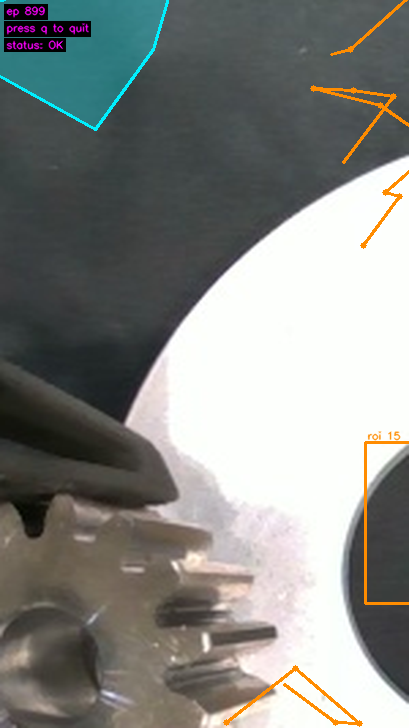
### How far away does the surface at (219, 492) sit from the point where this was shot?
150 millimeters

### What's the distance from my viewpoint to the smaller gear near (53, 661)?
104 millimeters

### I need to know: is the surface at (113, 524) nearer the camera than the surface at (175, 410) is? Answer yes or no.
Yes

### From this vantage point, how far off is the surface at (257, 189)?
172 millimeters

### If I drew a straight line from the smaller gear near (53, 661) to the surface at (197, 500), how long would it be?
51 millimeters

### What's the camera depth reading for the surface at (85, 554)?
99 millimeters

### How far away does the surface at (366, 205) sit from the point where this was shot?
155 millimeters

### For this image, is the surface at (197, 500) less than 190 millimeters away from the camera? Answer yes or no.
Yes

